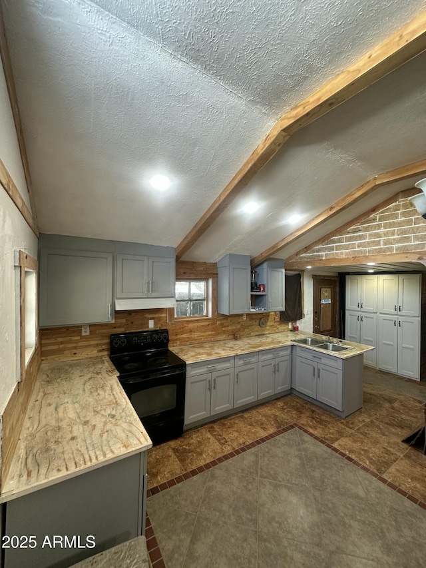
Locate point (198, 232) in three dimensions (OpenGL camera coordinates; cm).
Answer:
(-16, 58, -263)

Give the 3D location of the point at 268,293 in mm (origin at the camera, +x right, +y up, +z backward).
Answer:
(946, -170, -3994)

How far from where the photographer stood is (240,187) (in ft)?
6.60

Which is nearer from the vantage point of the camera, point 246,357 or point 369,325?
point 246,357

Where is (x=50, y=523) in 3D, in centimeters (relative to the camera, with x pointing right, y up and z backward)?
(-83, -122, -120)

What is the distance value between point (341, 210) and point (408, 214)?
0.95 meters

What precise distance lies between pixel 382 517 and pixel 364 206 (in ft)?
10.6

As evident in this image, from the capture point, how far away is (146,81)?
125 cm

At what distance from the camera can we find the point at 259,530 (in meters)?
1.77

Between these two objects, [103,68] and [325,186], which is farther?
[325,186]

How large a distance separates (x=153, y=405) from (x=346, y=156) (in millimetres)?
3131

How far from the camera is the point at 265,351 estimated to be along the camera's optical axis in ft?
11.7

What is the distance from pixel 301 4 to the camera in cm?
98

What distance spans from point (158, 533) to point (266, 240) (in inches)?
128

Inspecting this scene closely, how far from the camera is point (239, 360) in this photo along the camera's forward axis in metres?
3.29

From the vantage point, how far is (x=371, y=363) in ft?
16.7

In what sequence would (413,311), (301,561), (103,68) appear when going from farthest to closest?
1. (413,311)
2. (301,561)
3. (103,68)

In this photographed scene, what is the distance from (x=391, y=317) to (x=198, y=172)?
4.92 metres

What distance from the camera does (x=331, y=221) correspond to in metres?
3.33

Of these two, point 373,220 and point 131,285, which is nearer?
point 131,285

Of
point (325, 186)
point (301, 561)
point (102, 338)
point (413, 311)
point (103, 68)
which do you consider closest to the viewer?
point (103, 68)

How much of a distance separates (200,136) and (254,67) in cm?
49

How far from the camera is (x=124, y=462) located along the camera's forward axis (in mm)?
1375
